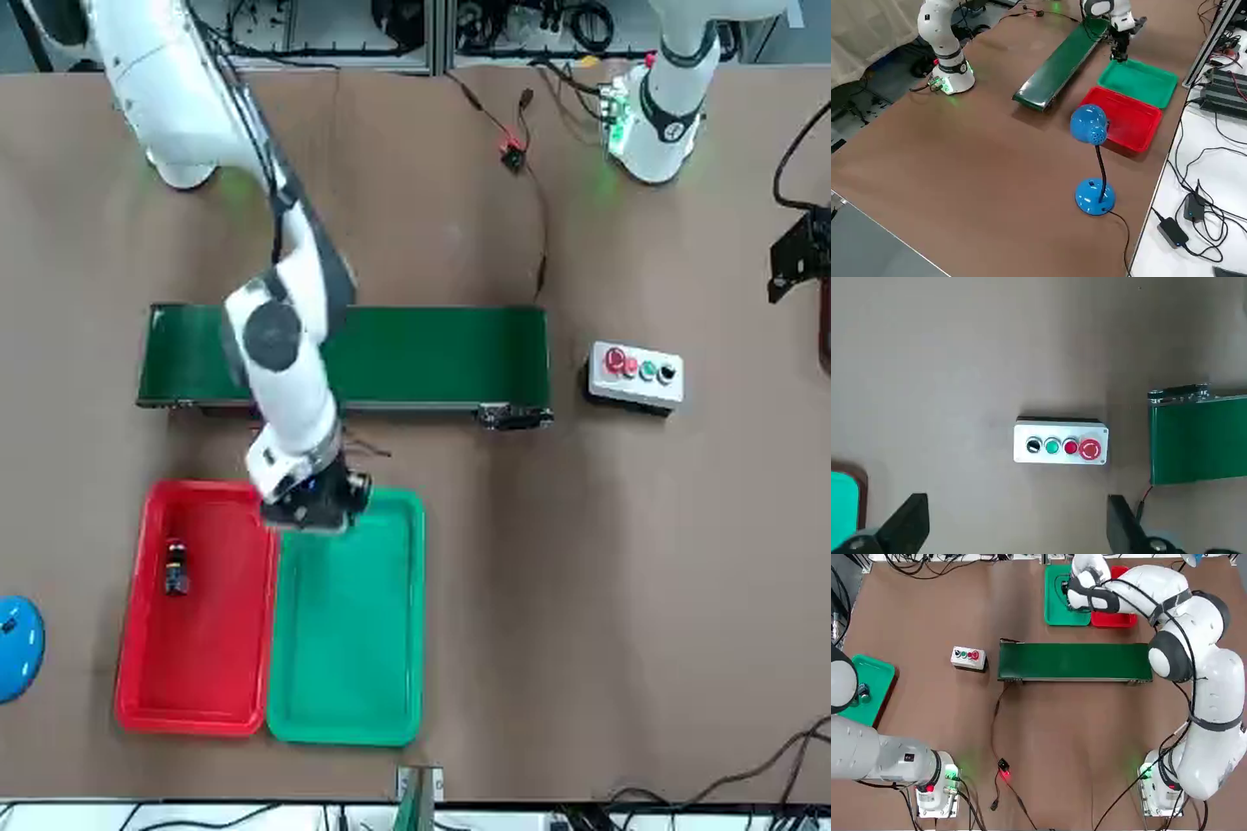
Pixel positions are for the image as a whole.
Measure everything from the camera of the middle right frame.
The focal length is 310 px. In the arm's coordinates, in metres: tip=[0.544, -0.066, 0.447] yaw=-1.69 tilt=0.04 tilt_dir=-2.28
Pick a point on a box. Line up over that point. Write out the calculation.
Box: at (1060, 444)
Going straight down, the gripper lands at: (1027, 392)
Offset right in the image ≈ 0.057 m
Offset up in the image ≈ -0.084 m
Image right, in the arm's axes = (cos(yaw), sin(yaw)) = (cos(-1.69), sin(-1.69)) = (-0.119, -0.993)
Image up, in the arm's axes = (-sin(yaw), cos(yaw)) = (0.993, -0.119)
Move = offset right · image right + offset up · image up = 0.057 · (-0.119, -0.993) + (-0.084) · (0.993, -0.119) = (-0.090, -0.047) m
New position = tip + move = (0.544, -0.066) + (-0.090, -0.047) = (0.454, -0.113) m
Distance to move = √((-0.090)² + (-0.047)²) = 0.102 m
Lined up before the move (within 0.02 m)? 0.102 ≥ 0.02, so no
